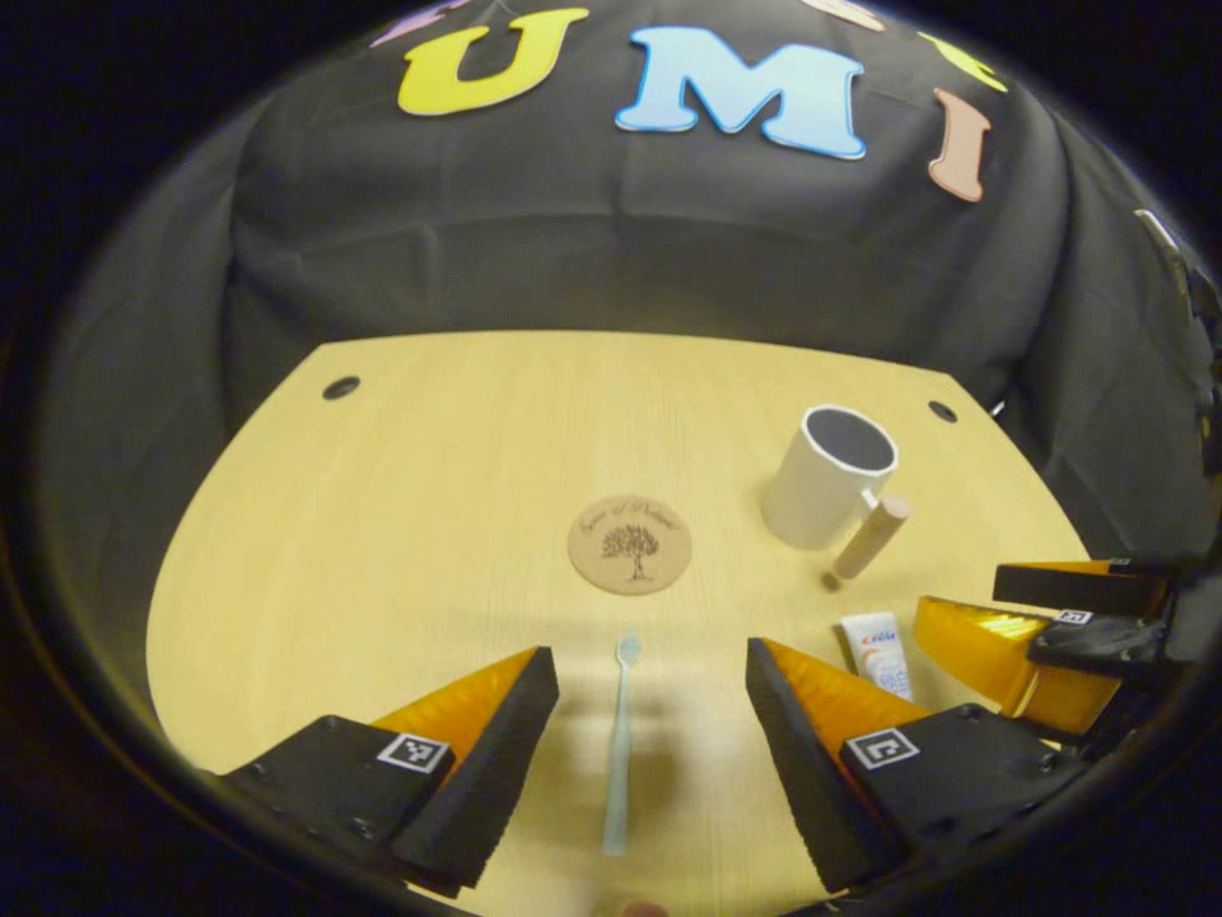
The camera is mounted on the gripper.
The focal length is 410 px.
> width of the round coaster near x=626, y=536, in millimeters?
93 mm
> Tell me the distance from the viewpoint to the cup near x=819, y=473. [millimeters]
270 mm
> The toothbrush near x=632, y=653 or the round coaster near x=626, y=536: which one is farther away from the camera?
the round coaster
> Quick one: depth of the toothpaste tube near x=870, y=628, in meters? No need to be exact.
0.24 m
